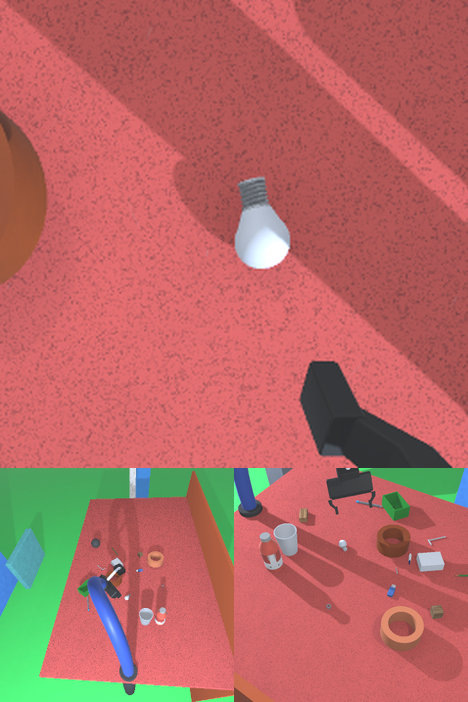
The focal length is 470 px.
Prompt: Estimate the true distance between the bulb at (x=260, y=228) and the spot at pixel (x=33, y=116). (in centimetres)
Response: about 13.8 centimeters

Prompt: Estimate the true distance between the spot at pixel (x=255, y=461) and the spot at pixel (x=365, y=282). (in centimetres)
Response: about 11.3 centimeters

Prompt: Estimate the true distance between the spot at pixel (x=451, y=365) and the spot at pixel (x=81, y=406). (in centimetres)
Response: about 19.8 centimeters

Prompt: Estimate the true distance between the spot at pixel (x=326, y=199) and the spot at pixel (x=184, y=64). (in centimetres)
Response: about 10.2 centimeters

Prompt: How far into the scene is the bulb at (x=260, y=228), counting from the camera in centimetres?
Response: about 23.7 centimeters

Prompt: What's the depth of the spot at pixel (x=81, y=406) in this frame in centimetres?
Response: about 24.5 centimeters

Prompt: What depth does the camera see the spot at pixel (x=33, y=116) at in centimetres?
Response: about 25.8 centimeters

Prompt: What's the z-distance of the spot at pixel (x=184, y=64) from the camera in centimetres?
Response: about 26.7 centimeters

